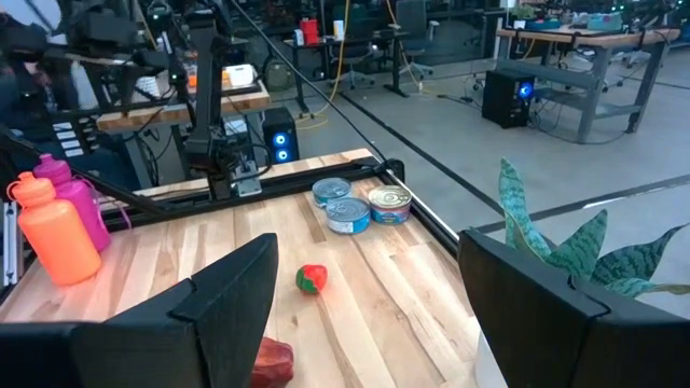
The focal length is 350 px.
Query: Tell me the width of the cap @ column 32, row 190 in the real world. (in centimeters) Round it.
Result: About 5 cm
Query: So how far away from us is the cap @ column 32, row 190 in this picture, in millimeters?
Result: About 531 mm
